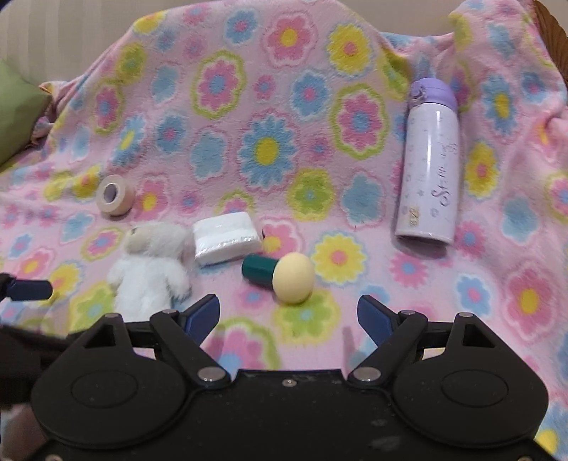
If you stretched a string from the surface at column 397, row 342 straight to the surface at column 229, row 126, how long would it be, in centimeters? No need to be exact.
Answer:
27
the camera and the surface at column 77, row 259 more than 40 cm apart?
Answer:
No
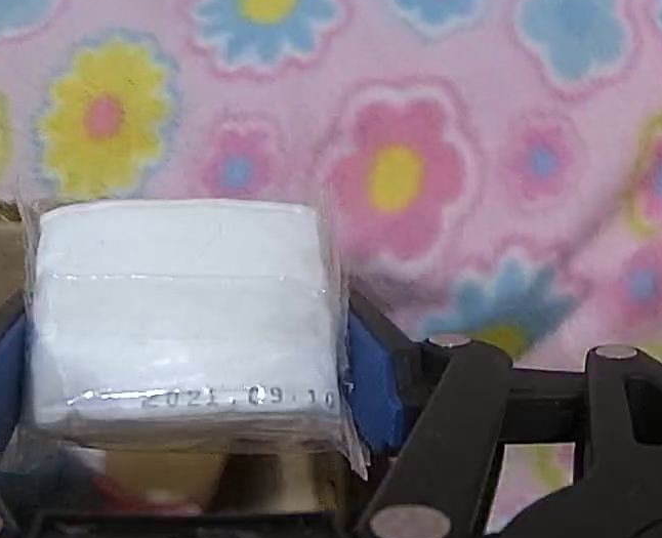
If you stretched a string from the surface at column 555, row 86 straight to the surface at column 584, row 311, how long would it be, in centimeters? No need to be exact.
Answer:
8
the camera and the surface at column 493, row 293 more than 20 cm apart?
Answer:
Yes
